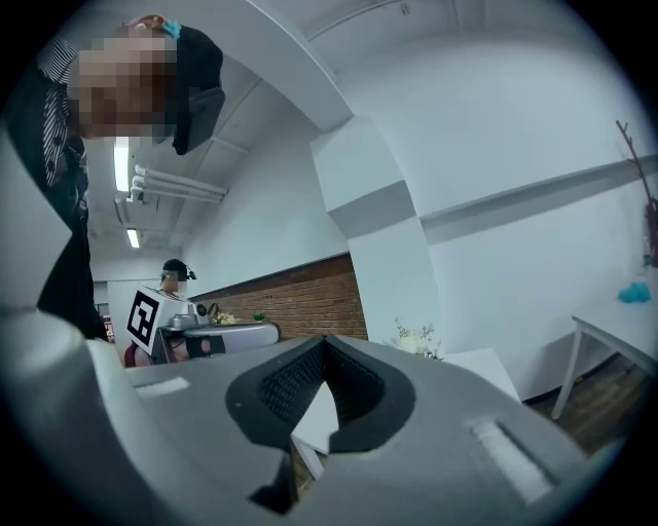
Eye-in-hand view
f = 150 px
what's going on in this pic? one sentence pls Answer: A wide-angle gripper camera looks out over its dark textured jaws into a white room with two people wearing caps, a stretch of brick wall and a white table on the right.
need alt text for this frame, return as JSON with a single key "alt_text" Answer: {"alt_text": "Fisheye view over a gripper in a white-walled room, with a person in a dark cap leaning in at the upper left and another person in the background"}
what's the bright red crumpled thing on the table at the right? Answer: It's blue, not red; can't tell exactly what it is.
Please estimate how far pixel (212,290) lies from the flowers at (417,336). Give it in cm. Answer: 283.5
